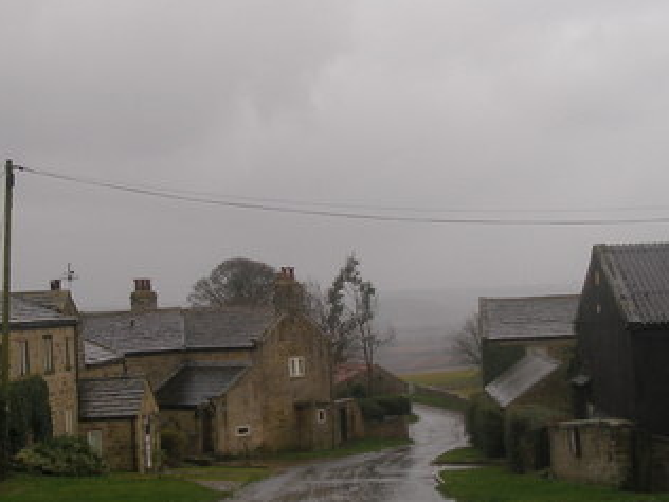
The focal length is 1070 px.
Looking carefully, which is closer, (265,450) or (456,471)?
(456,471)

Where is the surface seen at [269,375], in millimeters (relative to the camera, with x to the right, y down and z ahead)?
(-3377, 6530, 55634)

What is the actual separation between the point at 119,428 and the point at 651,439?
23665 mm

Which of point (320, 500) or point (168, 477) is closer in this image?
point (320, 500)

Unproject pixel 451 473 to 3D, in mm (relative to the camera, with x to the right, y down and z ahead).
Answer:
(4235, 8020, 38303)

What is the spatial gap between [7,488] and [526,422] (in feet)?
55.6

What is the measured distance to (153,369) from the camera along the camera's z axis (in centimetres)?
5649

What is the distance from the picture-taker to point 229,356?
5645 centimetres

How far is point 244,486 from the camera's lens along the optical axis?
3801 centimetres

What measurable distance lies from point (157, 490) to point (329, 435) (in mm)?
27462

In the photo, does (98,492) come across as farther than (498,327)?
No

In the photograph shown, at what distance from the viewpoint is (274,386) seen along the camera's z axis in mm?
55891

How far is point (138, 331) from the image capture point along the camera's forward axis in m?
58.3

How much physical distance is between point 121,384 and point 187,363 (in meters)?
10.9

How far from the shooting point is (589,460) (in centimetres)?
2867

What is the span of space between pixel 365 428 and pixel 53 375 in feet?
93.3

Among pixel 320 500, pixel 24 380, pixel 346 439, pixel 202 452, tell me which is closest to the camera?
pixel 320 500

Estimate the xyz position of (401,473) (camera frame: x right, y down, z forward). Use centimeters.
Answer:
(254, 848, 4050)

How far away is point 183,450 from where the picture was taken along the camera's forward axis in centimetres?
5074

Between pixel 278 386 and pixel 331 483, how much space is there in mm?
19558

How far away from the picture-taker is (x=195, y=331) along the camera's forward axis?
57992 millimetres

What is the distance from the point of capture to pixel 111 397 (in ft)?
146

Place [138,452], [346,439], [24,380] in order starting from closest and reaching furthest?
[24,380] → [138,452] → [346,439]
